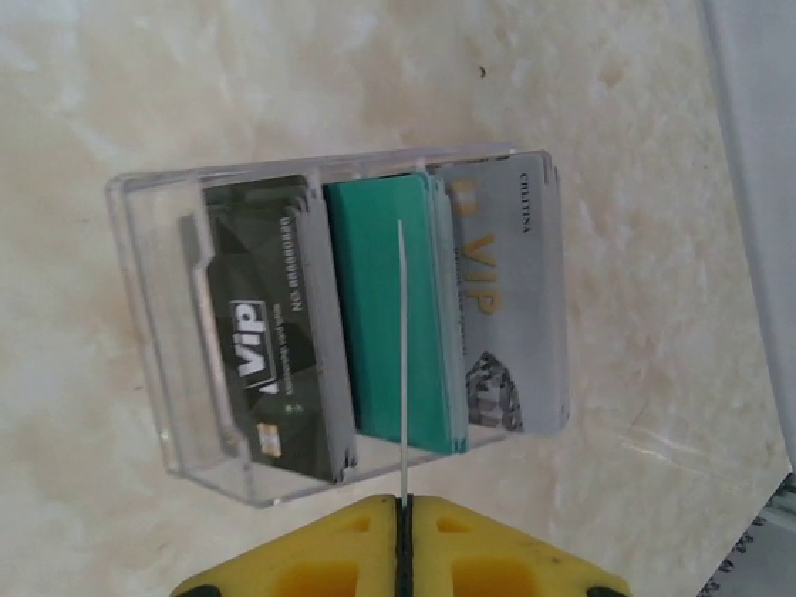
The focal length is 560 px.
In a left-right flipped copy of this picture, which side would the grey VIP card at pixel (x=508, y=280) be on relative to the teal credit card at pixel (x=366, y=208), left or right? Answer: left
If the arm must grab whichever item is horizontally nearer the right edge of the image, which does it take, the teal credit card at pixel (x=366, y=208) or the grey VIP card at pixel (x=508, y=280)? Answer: the grey VIP card
